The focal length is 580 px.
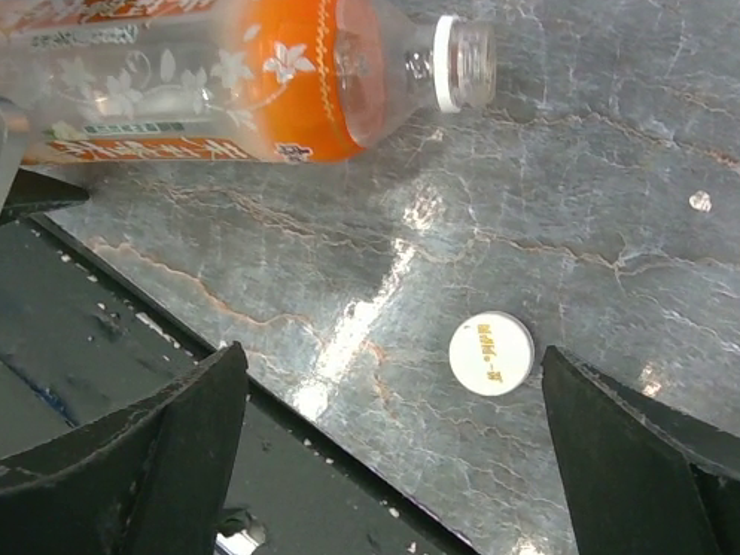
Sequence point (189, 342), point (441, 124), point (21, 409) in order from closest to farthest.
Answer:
point (441, 124) < point (189, 342) < point (21, 409)

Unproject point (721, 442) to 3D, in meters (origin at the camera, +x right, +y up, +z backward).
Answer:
(0.052, -0.024, -0.083)

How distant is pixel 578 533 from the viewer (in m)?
0.12

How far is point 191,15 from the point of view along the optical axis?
0.19 metres

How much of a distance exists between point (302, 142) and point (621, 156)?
4.45 inches

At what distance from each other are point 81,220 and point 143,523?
22.6cm

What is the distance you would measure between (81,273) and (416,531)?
7.50 inches

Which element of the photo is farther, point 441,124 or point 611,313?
point 441,124

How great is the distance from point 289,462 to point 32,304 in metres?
0.15

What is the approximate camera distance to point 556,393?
0.13 m

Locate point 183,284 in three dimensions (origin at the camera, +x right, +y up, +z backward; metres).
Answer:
(-0.081, -0.003, -0.260)

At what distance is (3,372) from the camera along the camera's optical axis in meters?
0.29

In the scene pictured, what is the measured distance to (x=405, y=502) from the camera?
225 millimetres

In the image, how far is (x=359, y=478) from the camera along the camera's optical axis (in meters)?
0.23

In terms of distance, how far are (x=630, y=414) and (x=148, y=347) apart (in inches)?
8.69

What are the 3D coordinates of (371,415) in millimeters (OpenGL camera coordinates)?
(1, -54, -229)

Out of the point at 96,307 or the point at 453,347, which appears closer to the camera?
the point at 453,347

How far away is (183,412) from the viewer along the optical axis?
0.347 feet

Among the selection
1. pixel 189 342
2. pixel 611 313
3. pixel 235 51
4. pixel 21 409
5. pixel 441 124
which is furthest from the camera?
pixel 21 409

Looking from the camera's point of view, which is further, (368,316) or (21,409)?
(21,409)

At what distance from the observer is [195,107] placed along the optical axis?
19.0cm

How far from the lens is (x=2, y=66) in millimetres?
218

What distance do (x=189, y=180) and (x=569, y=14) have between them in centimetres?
17.1
